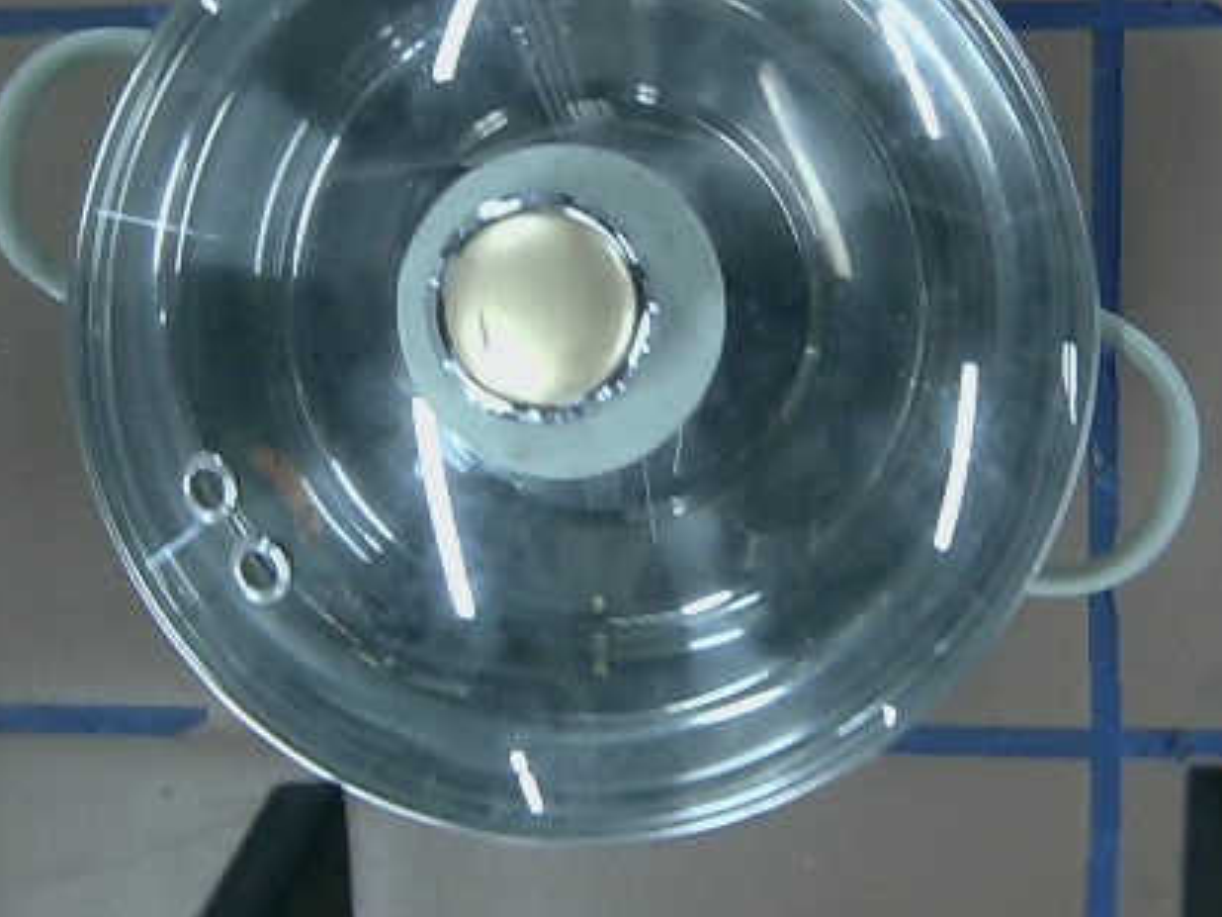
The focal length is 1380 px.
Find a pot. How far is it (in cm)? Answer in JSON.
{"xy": [573, 283], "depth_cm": 26.0}
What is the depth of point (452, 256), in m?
0.265
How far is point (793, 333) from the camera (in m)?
0.407
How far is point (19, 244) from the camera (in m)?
0.347
